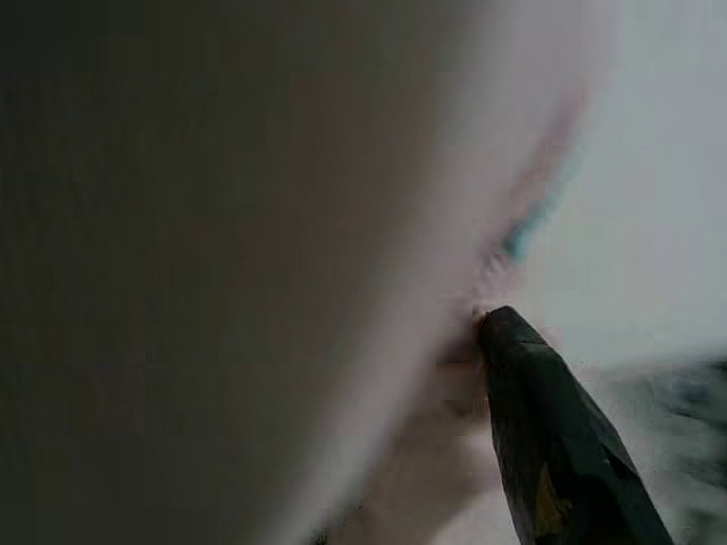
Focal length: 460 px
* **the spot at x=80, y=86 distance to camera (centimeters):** 9
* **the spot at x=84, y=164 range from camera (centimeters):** 8
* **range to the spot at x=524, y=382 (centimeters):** 7
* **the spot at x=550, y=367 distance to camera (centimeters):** 8
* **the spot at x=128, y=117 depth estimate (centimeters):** 8
